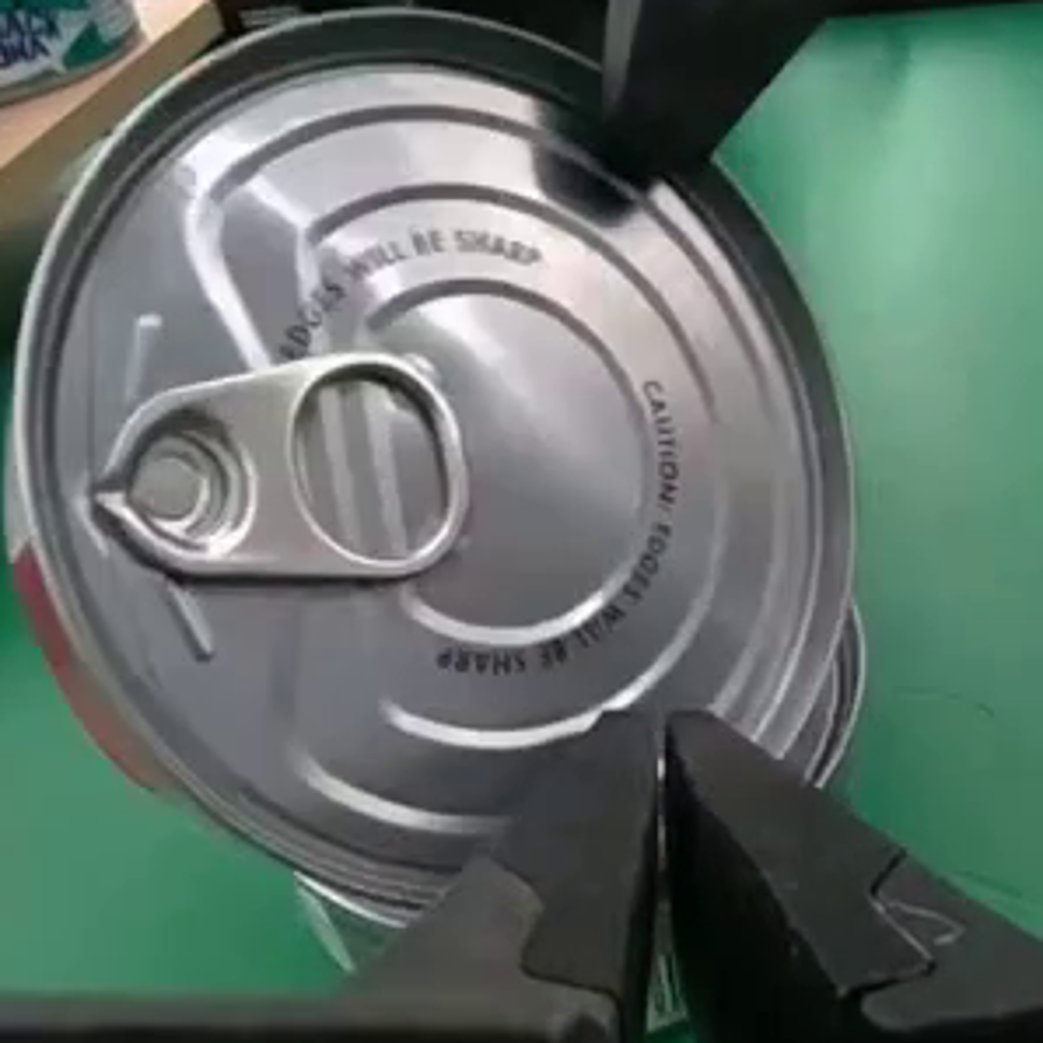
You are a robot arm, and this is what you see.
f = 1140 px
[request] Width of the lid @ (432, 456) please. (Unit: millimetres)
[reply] Approximately 86 mm
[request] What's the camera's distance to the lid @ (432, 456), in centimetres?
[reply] Approximately 11 cm
